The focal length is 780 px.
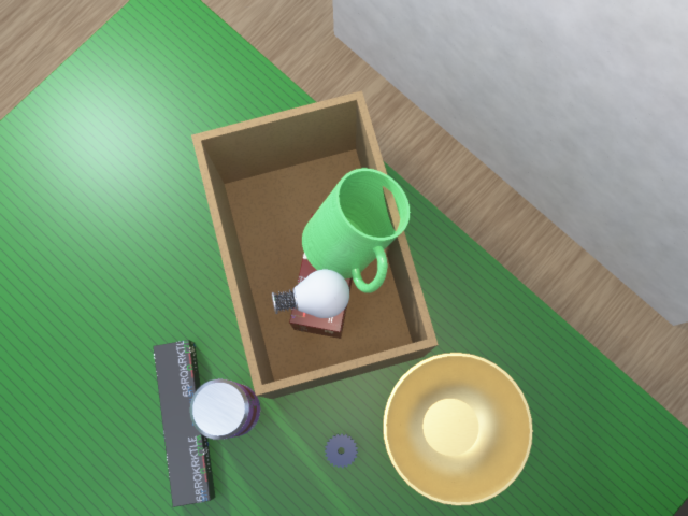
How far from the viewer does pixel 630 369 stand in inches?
65.87

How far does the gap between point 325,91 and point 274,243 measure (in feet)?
2.853

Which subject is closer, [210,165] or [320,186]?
[210,165]

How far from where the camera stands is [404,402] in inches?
37.72

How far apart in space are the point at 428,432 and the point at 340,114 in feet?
1.332

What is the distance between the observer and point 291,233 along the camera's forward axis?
40.31 inches

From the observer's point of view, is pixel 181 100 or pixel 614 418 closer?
pixel 614 418

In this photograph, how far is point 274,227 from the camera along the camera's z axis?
1026mm

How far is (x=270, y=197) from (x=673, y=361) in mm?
1076

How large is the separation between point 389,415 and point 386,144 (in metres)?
0.963

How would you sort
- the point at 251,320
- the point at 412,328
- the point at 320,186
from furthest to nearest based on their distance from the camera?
the point at 320,186 → the point at 412,328 → the point at 251,320

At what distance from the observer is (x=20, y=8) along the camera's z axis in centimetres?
185.8

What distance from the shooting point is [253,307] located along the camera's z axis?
3.167 ft

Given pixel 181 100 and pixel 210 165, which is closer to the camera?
pixel 210 165

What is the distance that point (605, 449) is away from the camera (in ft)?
3.175

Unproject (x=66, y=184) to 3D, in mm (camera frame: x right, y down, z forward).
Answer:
(-373, -99, 1044)

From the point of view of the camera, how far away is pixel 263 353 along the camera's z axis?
0.945 metres

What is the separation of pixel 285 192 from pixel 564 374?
43.2 centimetres

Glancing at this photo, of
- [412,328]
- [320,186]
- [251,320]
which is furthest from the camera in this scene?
[320,186]

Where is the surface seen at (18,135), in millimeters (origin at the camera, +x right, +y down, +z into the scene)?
(-443, -166, 1058)

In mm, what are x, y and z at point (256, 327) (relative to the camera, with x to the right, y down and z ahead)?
(-106, 84, 938)

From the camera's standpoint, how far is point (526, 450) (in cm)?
90.5

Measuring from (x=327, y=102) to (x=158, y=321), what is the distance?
14.25 inches
